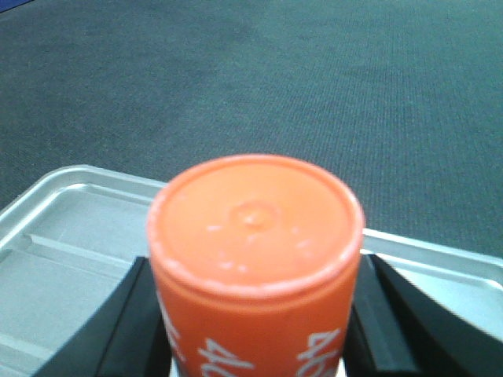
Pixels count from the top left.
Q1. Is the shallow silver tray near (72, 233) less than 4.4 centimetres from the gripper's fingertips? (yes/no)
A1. No.

